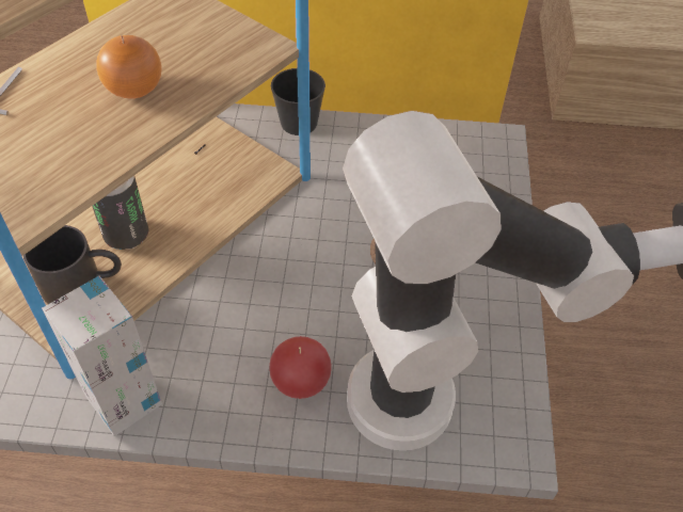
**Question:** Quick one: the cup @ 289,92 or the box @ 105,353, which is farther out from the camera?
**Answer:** cup

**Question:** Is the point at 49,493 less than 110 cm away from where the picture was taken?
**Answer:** no

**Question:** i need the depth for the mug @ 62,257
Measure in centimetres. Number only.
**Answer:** 108.4

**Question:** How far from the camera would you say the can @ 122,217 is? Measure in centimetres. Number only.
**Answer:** 105.9

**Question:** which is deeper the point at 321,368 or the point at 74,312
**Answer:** point at 321,368

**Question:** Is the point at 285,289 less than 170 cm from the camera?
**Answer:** yes

